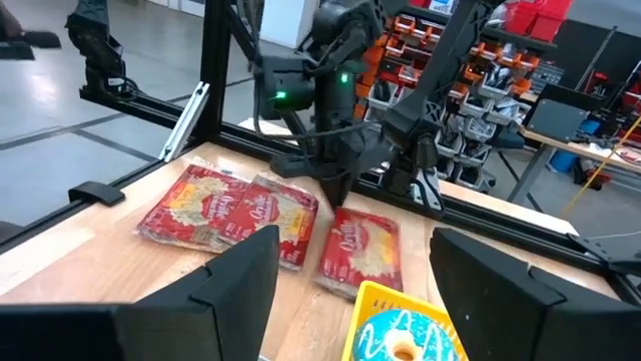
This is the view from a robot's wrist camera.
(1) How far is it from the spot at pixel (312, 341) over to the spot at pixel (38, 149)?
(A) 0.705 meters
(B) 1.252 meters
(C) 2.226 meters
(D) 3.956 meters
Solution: C
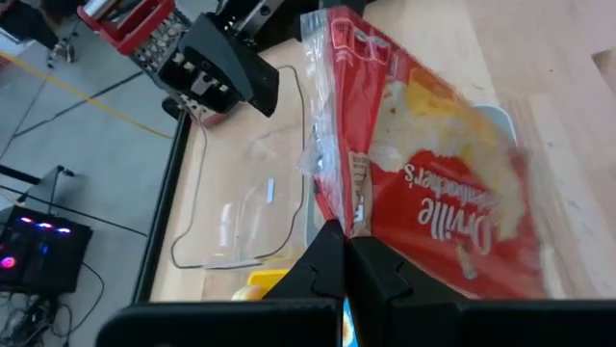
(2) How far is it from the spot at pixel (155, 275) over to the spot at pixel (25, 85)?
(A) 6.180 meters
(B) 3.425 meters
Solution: A
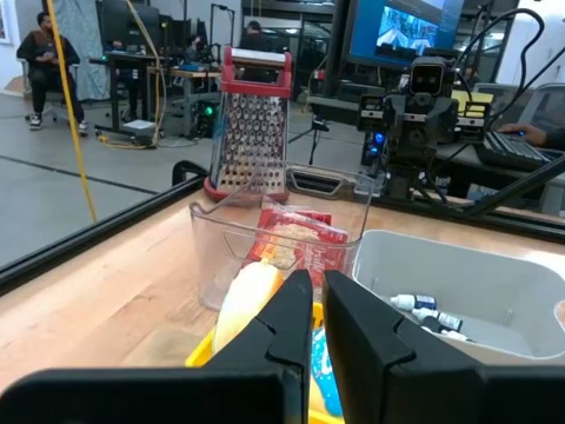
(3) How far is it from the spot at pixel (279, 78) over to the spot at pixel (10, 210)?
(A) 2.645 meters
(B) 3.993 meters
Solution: A
